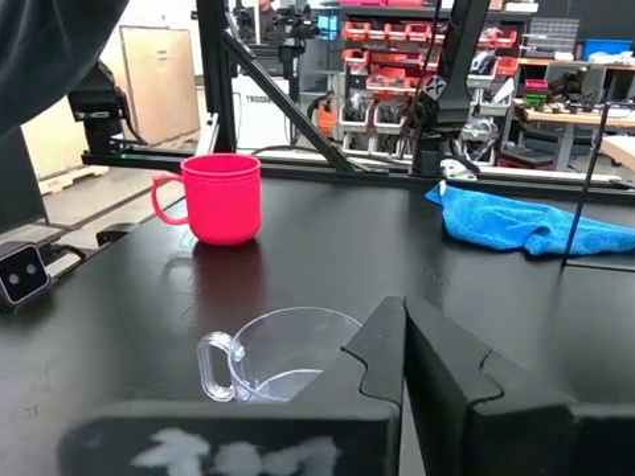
(1) tool tip to the red mug at pixel (220, 176), distance please
A. 172.4 centimetres B. 365.0 centimetres C. 38.5 centimetres D. 81.4 centimetres
Solution: C. 38.5 centimetres
